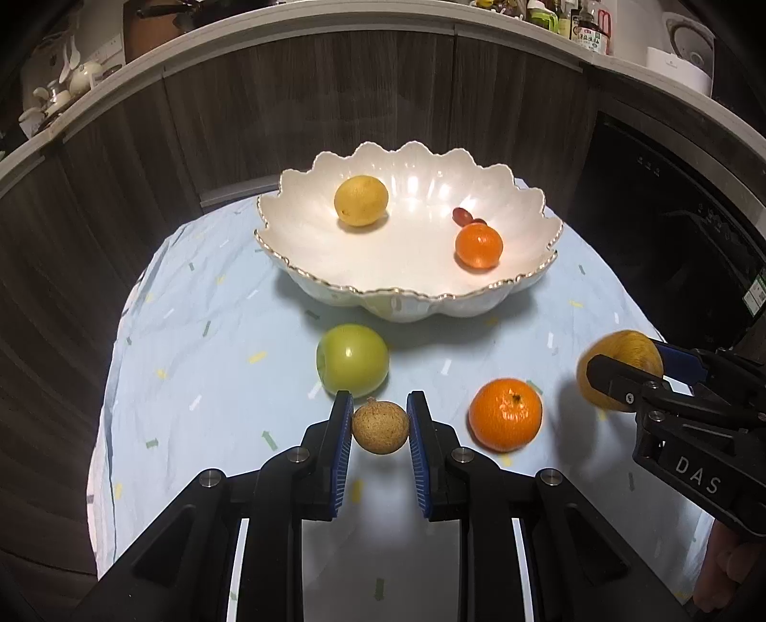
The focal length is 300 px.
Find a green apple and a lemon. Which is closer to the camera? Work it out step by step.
Green apple: at (352, 355), depth ≈ 17.2 cm
Lemon: at (360, 202), depth ≈ 27.4 cm
Depths: 17.2 < 27.4
Closer: green apple
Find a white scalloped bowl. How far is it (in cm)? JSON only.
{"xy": [397, 268], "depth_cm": 26.8}
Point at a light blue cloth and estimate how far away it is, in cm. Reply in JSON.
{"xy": [214, 379], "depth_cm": 20.1}
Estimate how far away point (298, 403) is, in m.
0.19
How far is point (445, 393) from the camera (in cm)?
19.8
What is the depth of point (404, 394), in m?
0.20
